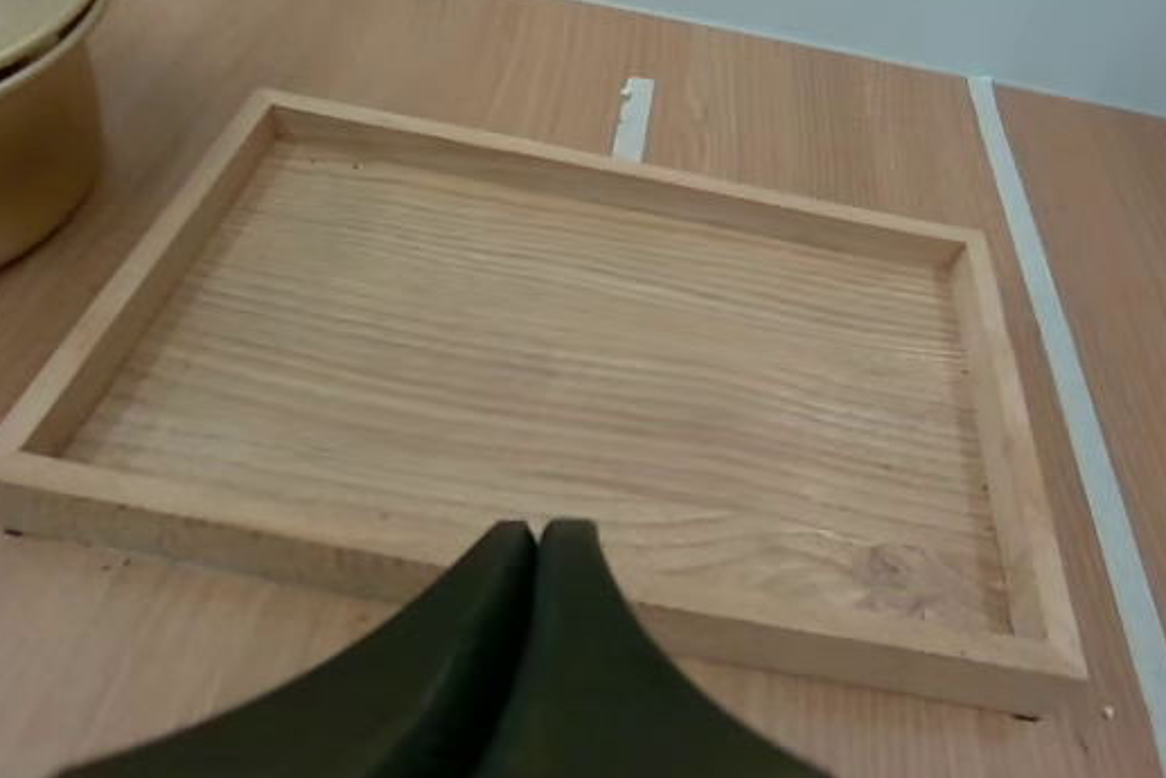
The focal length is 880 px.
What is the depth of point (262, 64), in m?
0.351
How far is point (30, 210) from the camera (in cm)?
25.5
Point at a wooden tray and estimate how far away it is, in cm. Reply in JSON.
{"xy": [546, 328], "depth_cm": 26.9}
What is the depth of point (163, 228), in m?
0.252
